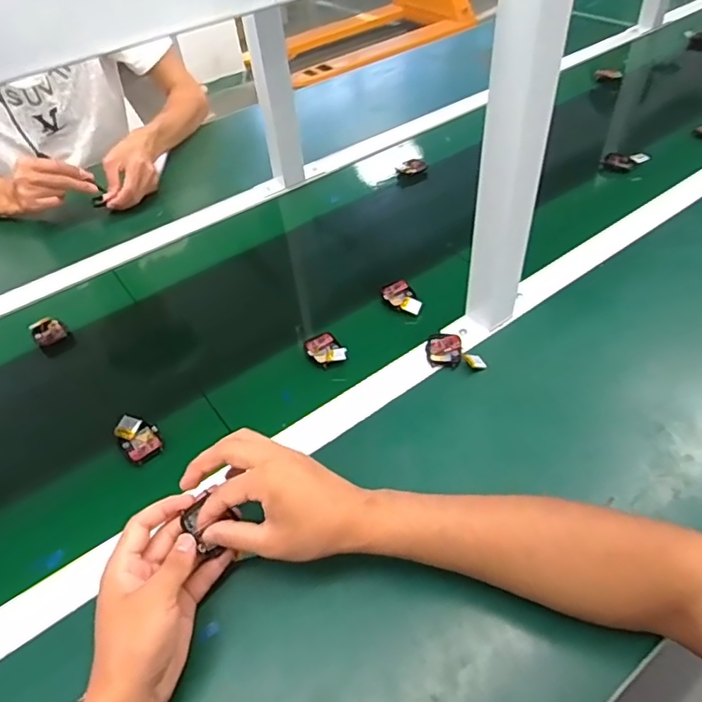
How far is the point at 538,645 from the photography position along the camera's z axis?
0.40 metres

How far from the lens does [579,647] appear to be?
39.0 centimetres

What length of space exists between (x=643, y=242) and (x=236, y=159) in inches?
27.66

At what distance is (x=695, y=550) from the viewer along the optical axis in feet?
1.16

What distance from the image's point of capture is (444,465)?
20.70 inches

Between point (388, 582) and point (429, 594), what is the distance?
3.3cm

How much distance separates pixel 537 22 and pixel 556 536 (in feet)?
1.20

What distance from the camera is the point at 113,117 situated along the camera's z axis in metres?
1.03

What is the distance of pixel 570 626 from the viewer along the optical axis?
39.8 centimetres

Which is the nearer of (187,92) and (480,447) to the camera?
(480,447)

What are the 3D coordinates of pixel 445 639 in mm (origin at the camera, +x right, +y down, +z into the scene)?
(71, 215, 404)

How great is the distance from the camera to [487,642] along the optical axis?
1.320 feet

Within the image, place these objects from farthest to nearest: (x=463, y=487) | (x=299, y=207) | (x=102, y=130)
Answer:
1. (x=102, y=130)
2. (x=299, y=207)
3. (x=463, y=487)

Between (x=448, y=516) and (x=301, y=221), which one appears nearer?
(x=448, y=516)

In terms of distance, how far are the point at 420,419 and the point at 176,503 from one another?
244 millimetres

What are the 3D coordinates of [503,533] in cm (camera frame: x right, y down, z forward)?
(10.9, 13.0, 38.5)

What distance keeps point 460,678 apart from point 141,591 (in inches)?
9.15

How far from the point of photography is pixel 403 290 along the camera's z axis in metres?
0.66

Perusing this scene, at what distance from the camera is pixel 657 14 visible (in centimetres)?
109.8

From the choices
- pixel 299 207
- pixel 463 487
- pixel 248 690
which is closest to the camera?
pixel 248 690

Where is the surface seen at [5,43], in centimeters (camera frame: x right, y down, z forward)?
(-15.8, -14.1, 24.8)

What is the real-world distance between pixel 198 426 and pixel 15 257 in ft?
1.62

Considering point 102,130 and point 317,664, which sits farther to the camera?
point 102,130
